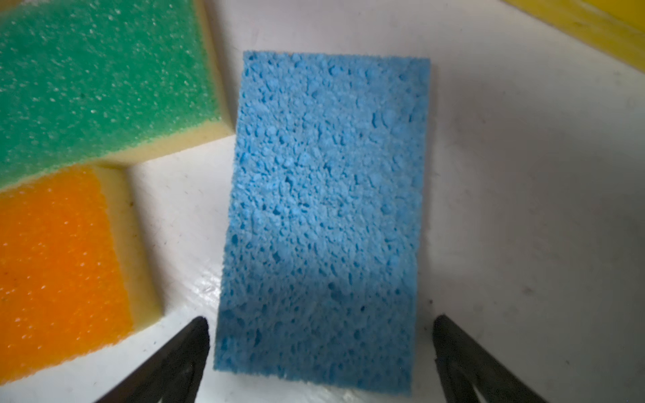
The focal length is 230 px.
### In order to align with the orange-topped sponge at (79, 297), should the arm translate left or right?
left

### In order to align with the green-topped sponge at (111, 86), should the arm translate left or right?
left

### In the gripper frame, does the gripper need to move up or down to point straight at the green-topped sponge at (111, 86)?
up

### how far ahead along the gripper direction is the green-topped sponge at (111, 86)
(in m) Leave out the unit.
0.040

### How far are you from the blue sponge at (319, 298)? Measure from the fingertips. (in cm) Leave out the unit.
1.5

